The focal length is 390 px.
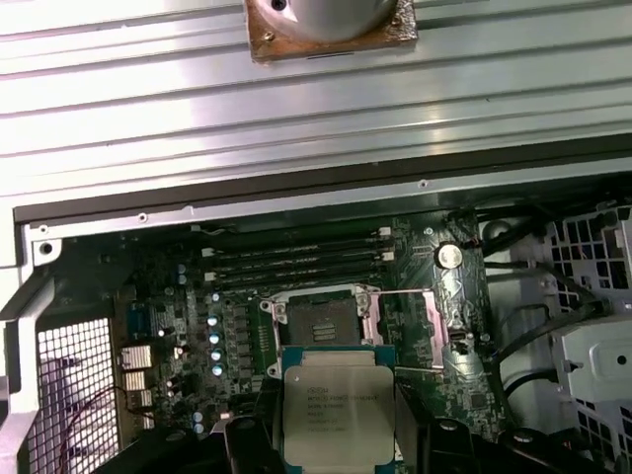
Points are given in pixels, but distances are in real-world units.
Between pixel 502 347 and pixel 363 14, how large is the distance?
1.037 ft

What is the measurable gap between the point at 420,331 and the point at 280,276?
12.7cm

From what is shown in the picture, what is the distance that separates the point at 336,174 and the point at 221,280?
180 millimetres

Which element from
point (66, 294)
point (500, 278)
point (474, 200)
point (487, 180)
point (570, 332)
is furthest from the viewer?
point (500, 278)

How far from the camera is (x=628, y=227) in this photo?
0.837ft

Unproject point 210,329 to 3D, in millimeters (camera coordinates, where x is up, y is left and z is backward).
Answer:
(-75, 90, -332)

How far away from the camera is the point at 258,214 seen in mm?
192

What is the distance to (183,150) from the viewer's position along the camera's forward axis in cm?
37.0

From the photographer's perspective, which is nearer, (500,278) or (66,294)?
(66,294)

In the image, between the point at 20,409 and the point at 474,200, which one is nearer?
the point at 20,409

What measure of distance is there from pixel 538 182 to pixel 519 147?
0.066ft

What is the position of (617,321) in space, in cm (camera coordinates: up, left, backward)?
(-5.2, -19.6, -25.1)

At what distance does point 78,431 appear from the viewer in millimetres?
253

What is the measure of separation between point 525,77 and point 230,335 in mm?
362

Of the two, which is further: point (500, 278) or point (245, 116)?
point (245, 116)

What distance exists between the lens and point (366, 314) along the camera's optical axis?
1.073 ft

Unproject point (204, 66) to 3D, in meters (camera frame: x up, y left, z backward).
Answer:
(0.168, 0.107, -0.374)

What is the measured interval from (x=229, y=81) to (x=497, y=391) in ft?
1.204

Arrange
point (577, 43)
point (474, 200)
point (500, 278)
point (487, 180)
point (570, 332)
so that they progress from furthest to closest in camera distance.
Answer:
point (577, 43)
point (500, 278)
point (474, 200)
point (570, 332)
point (487, 180)

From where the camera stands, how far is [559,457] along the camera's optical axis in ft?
0.306

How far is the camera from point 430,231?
0.337 meters

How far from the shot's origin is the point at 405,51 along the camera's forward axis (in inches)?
14.61

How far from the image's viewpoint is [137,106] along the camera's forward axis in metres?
0.373
